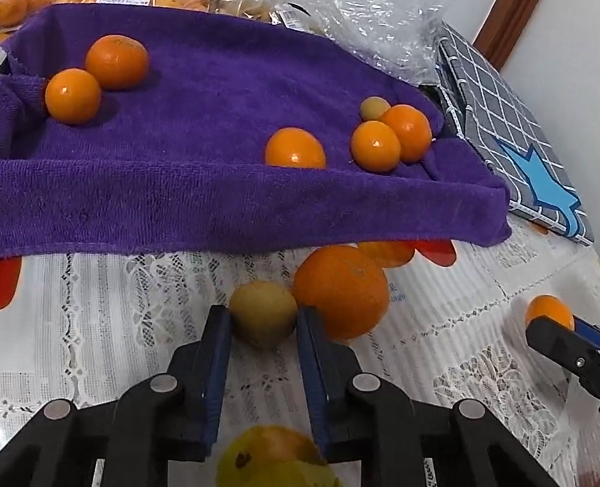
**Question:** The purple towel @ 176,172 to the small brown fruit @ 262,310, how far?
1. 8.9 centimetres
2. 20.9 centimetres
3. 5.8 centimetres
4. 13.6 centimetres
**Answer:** 3. 5.8 centimetres

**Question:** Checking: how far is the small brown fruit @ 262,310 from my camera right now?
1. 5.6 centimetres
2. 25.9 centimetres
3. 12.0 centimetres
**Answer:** 3. 12.0 centimetres

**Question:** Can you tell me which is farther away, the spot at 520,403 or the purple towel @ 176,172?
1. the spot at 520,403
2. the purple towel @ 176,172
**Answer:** 1. the spot at 520,403

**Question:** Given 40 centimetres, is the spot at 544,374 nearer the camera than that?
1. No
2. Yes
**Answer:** 2. Yes

